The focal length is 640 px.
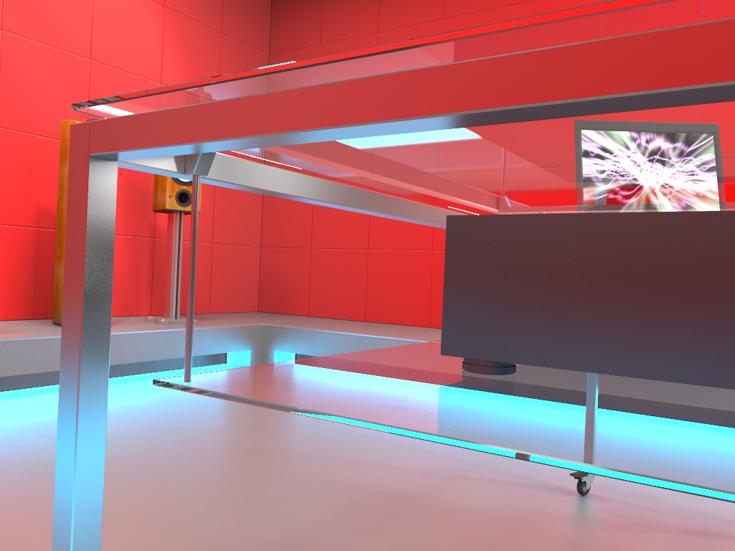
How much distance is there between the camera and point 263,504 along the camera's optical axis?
1560 mm

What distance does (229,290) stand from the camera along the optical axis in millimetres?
4675

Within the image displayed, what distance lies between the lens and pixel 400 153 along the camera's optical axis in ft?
1.89

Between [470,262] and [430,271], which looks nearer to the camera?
[470,262]

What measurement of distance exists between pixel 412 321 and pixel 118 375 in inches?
72.4

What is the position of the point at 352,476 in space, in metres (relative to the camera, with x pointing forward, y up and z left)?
(1.81, -0.57, 0.04)

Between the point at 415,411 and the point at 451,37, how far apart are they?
253mm

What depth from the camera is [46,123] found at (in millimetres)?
3482

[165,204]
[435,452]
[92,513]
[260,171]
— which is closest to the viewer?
[92,513]

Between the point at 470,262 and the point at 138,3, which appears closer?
the point at 470,262

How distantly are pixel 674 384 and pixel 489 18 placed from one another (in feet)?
12.3

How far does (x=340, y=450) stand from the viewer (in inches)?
81.6

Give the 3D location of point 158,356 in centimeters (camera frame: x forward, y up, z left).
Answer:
(320, -41, 105)

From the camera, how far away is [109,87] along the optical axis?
3795 mm

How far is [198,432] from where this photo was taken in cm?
221

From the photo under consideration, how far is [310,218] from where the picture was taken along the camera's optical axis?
468 cm

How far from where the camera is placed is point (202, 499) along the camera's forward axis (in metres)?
1.58

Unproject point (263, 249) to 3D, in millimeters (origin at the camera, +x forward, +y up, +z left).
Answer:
(4926, 203, 808)

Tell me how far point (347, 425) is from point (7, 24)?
2729mm

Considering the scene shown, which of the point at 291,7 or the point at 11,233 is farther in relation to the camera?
the point at 291,7

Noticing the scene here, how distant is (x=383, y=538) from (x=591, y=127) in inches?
46.0

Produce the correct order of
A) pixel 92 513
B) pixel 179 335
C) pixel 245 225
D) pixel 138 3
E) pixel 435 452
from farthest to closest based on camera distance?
1. pixel 245 225
2. pixel 138 3
3. pixel 179 335
4. pixel 435 452
5. pixel 92 513

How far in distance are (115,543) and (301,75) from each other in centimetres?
125
